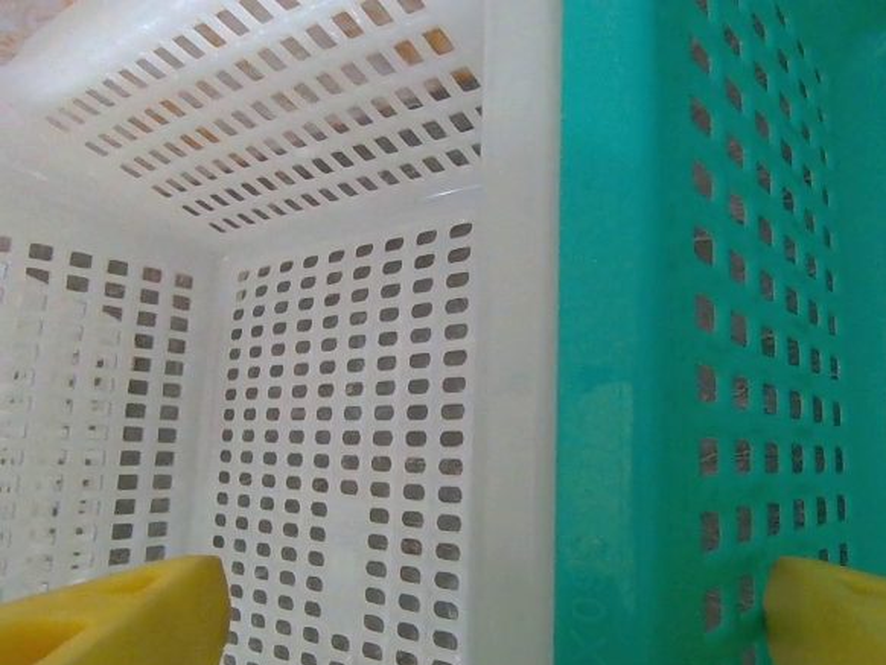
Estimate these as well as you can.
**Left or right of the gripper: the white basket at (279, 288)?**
left

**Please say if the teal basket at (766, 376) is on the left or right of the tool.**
right

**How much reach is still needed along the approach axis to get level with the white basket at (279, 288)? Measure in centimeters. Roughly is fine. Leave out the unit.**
18

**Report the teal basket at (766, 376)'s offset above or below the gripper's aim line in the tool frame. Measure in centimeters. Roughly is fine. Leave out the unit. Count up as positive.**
2

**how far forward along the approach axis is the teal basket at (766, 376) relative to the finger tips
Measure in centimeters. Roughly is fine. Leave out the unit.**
3

